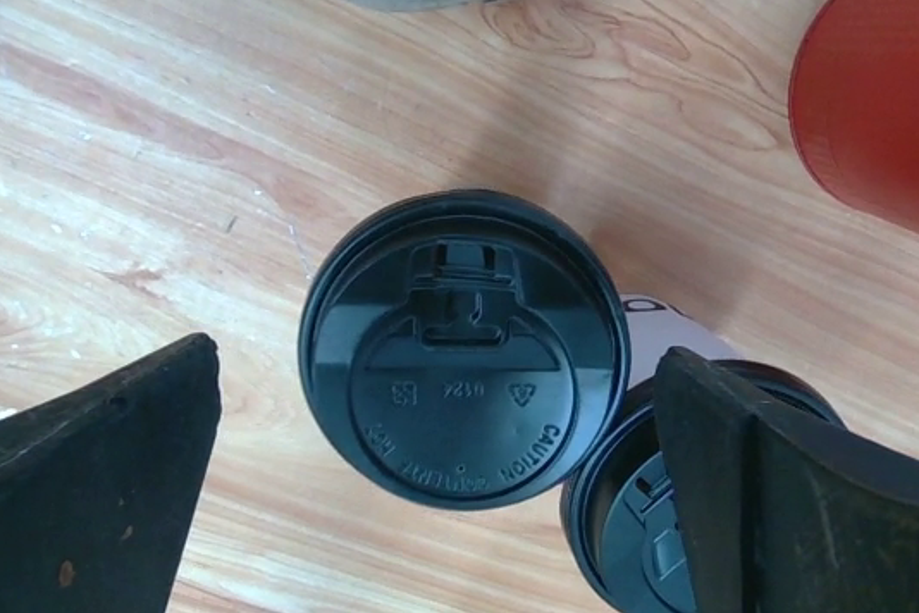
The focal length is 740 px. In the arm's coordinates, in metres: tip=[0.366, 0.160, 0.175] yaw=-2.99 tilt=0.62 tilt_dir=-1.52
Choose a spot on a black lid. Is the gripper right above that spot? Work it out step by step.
Black lid: at (463, 329)
Spot straight below the gripper: (431, 300)
Gap right in the picture ≈ 0.009 m
Gap up in the picture ≈ -0.008 m
Picture right, in the arm's axes = (cos(yaw), sin(yaw)) = (cos(-2.99), sin(-2.99)) = (-0.989, -0.151)
Picture up, in the arm's axes = (-sin(yaw), cos(yaw)) = (0.151, -0.989)
Move = gap right × picture right + gap up × picture up = 0.009 × (-0.989, -0.151) + (-0.008) × (0.151, -0.989) = (-0.010, 0.007) m
Target = tip + move = (0.366, 0.160) + (-0.010, 0.007) = (0.356, 0.167) m
Distance to move = √((-0.010)² + 0.007²) = 0.012 m
Lined up (within 0.02 m)? 0.012 < 0.02, so yes
